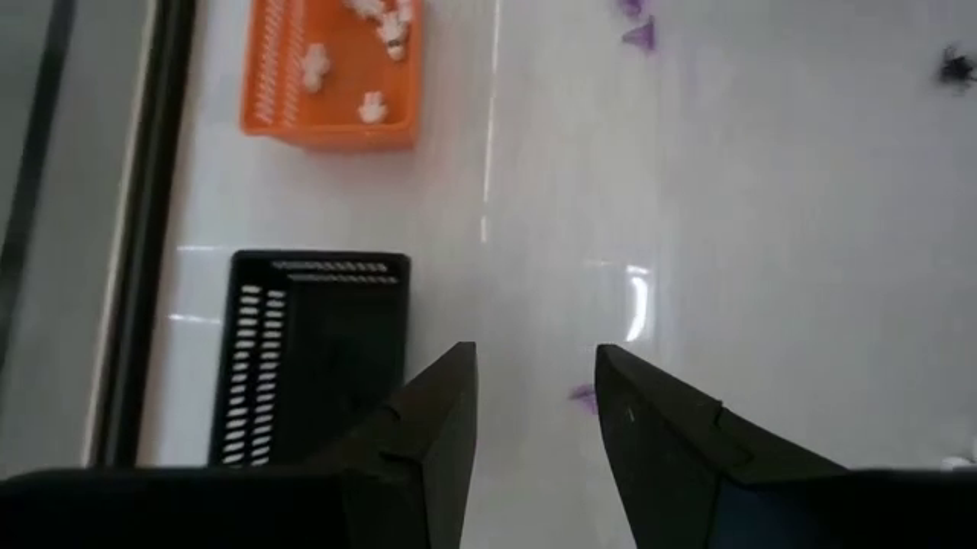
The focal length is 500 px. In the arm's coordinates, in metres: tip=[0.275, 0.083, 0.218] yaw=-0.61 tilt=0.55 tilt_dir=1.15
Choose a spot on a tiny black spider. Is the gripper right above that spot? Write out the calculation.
Tiny black spider: at (954, 67)
Where the gripper would land: (548, 373)
Gap right in the picture ≈ 0.277 m
Gap up in the picture ≈ 0.202 m
Picture right, in the arm's axes = (cos(yaw), sin(yaw)) = (cos(-0.61), sin(-0.61)) = (0.820, -0.573)
Picture up, in the arm's axes = (-sin(yaw), cos(yaw)) = (0.573, 0.820)
Move = gap right × picture right + gap up × picture up = 0.277 × (0.820, -0.573) + 0.202 × (0.573, 0.820) = (0.343, 0.007) m
New position = tip + move = (0.275, 0.083) + (0.343, 0.007) = (0.618, 0.090) m
Distance to move = √(0.343² + 0.007²) = 0.343 m
Lined up (within 0.02 m)? 0.343 ≥ 0.02, so no
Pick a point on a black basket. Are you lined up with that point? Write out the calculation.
Black basket: at (316, 302)
Where the gripper would land: (548, 373)
Gap right in the picture ≈ -0.159 m
Gap up in the picture ≈ 0.049 m
Picture right, in the arm's axes = (cos(yaw), sin(yaw)) = (cos(-0.61), sin(-0.61)) = (0.820, -0.573)
Picture up, in the arm's axes = (-sin(yaw), cos(yaw)) = (0.573, 0.820)
Move = gap right × picture right + gap up × picture up = -0.159 × (0.820, -0.573) + 0.049 × (0.573, 0.820) = (-0.102, 0.131) m
New position = tip + move = (0.275, 0.083) + (-0.102, 0.131) = (0.173, 0.214) m
Distance to move = √((-0.102)² + 0.131²) = 0.166 m
Lined up (within 0.02 m)? 0.166 ≥ 0.02, so no
